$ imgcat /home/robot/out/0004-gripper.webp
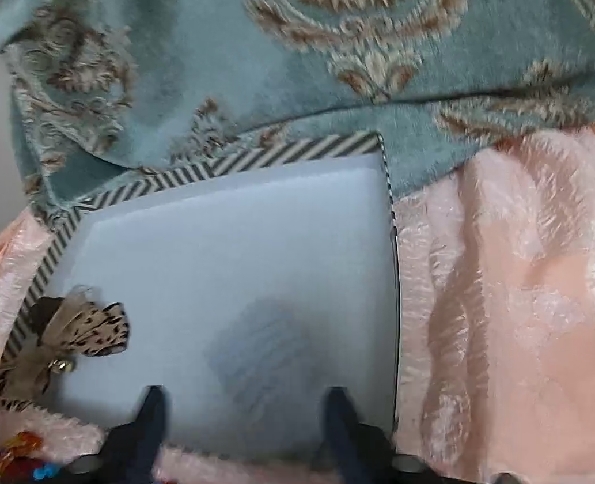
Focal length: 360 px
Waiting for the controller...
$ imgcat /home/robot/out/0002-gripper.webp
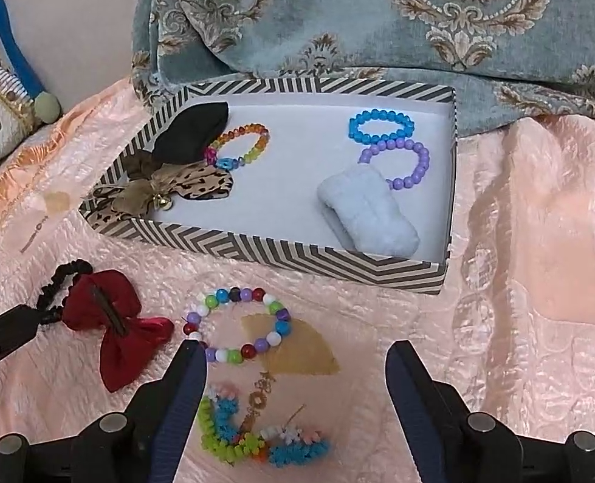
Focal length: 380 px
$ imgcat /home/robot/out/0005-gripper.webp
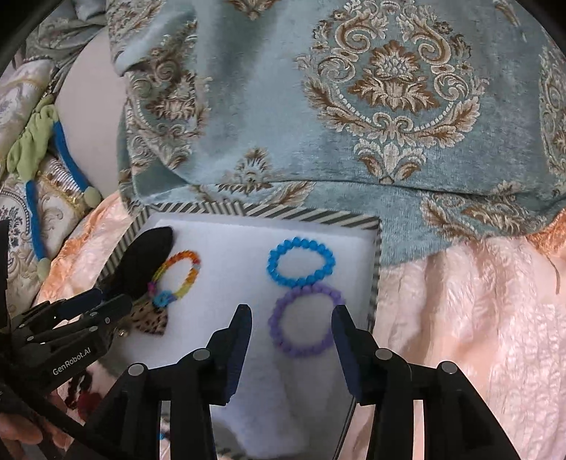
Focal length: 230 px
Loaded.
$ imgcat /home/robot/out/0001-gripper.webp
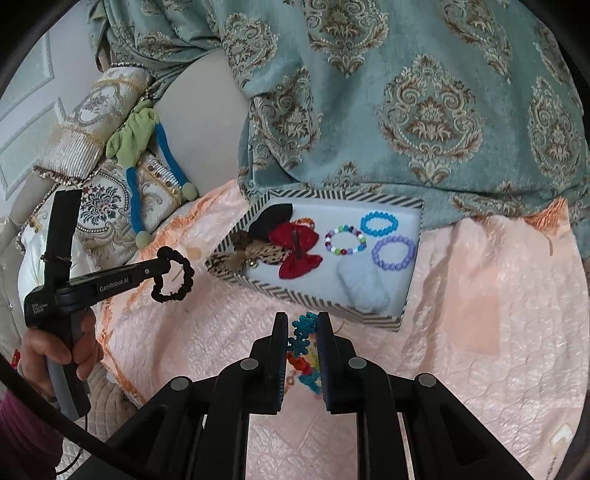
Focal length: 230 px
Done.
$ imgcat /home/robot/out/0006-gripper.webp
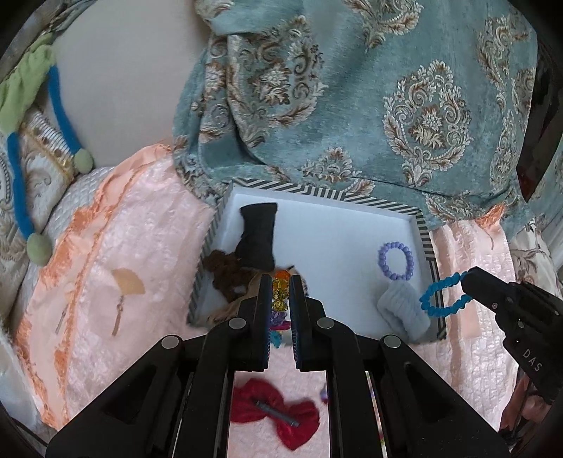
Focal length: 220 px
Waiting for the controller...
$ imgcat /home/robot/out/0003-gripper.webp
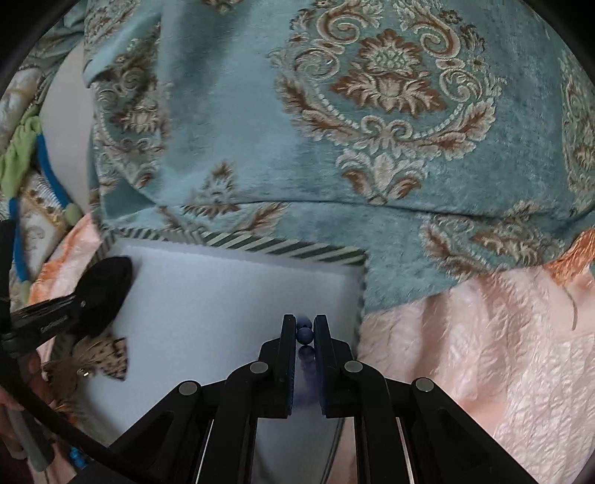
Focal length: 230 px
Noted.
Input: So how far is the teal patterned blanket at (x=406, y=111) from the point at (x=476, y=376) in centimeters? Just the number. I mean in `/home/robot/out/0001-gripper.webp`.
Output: 43.3
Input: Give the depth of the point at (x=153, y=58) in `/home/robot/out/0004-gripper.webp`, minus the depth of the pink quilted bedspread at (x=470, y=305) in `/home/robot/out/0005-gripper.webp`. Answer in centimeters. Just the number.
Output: 15.8
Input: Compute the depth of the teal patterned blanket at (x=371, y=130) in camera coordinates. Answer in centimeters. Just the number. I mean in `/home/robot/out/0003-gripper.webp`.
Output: 16.7
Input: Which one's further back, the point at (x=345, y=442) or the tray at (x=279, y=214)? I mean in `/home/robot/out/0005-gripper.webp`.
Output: tray at (x=279, y=214)
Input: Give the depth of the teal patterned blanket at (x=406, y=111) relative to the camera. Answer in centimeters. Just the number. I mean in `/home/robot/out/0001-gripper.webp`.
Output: 31.9
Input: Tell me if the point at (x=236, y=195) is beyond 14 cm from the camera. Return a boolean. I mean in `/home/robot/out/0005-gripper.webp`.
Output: True
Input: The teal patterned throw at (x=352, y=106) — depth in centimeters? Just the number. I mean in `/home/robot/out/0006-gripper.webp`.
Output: 30.5
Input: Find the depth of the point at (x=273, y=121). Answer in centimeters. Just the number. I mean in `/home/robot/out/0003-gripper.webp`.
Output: 18.2
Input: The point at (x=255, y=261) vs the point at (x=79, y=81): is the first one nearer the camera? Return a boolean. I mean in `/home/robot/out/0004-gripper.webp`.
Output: True
